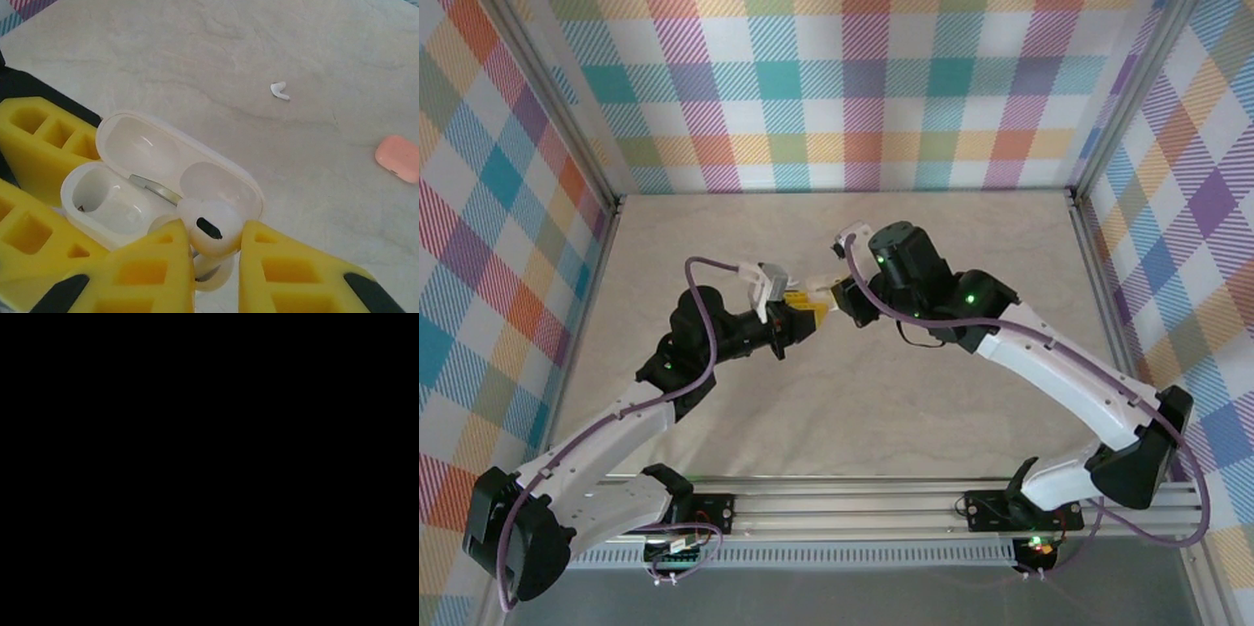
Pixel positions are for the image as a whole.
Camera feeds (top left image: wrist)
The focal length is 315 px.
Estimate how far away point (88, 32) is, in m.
0.539
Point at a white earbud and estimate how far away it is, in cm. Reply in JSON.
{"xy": [209, 226], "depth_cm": 8.4}
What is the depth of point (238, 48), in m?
0.496
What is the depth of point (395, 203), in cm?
36.9
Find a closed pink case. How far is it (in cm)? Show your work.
Position in the image: (405, 158)
Endpoints: (394, 173), (414, 143)
Size in pixels = √((414 − 394)² + (173 − 143)²) = 36 px
Actual size ≈ 4.6 cm
Distance = focal length × actual size ÷ size in pixels = 315 × 4.6 ÷ 36 = 40.2 cm
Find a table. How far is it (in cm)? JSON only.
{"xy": [198, 10], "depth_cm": 54.0}
